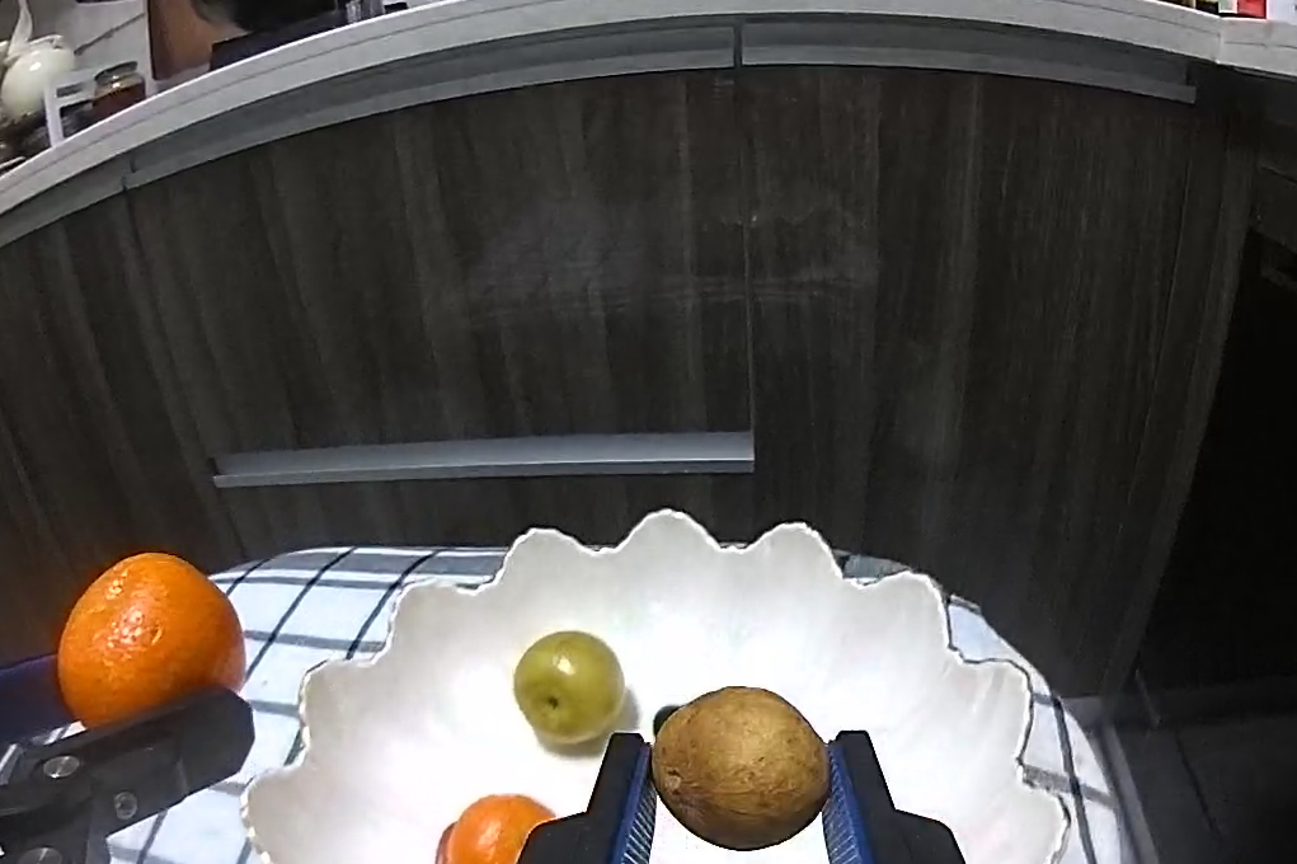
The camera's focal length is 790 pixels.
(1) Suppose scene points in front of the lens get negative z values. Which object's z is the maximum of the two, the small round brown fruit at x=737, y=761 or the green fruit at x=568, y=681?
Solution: the small round brown fruit
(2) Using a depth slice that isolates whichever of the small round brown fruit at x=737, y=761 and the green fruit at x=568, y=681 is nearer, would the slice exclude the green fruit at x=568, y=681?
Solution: yes
